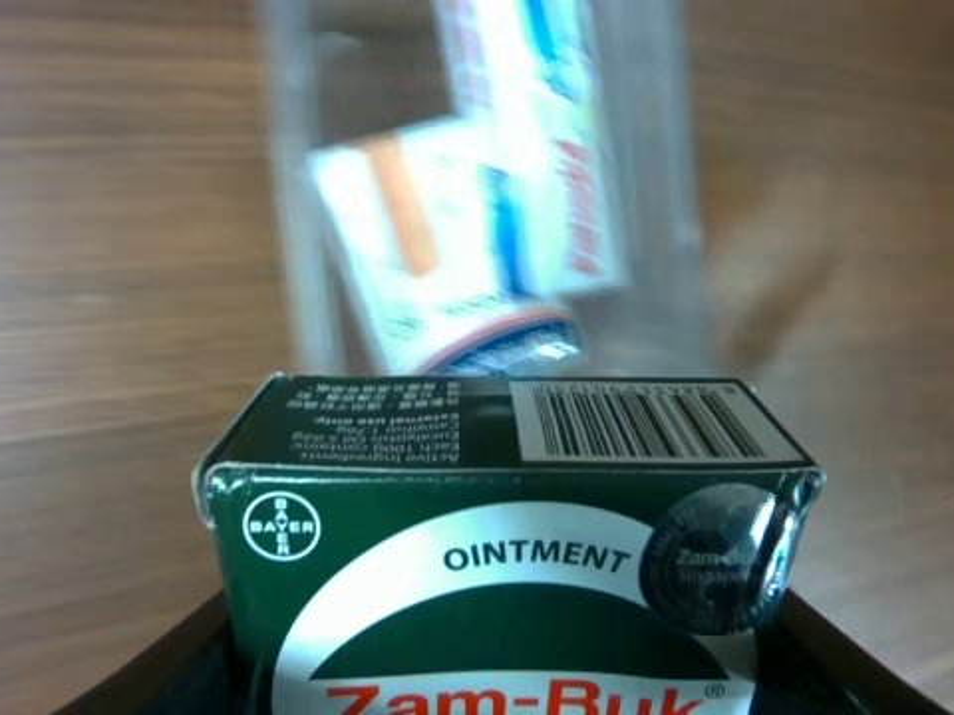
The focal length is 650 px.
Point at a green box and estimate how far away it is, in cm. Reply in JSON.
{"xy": [505, 543], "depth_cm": 6.4}
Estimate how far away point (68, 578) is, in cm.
24.6
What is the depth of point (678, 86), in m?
0.34
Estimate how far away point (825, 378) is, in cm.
38.2
